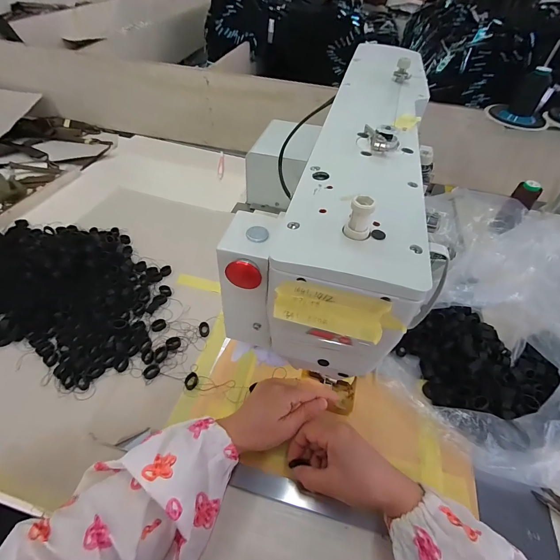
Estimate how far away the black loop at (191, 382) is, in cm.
41.8
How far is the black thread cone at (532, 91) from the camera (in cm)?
65.7
